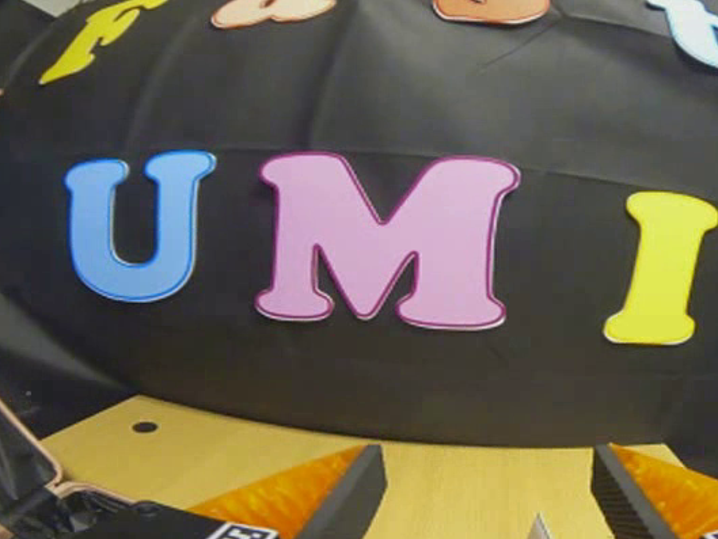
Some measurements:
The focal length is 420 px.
<question>Tell which is farther away: pixel (228, 166) or pixel (691, 479). Answer in a sentence.</question>
<answer>My answer is pixel (228, 166).</answer>
<question>If I drew a straight line from pixel (504, 95) to pixel (547, 242), how long would it be? Tell me briefly.</question>
<answer>About 10.5 inches.</answer>
<question>Check whether pixel (606, 467) lies at a greater depth than pixel (547, 242). Write 1 for yes and 0 for no.</question>
<answer>0</answer>
<question>quick q: pixel (631, 387) under 38 inches from the cam? Write 1 for yes and 0 for no.</question>
<answer>1</answer>
<question>How far does pixel (247, 57) lie from the point of view of this shot? Tell me briefly.</question>
<answer>Estimated at 24.6 inches.</answer>
<question>depth from camera for pixel (504, 95)
Tell me briefly.</question>
<answer>21.2 inches.</answer>
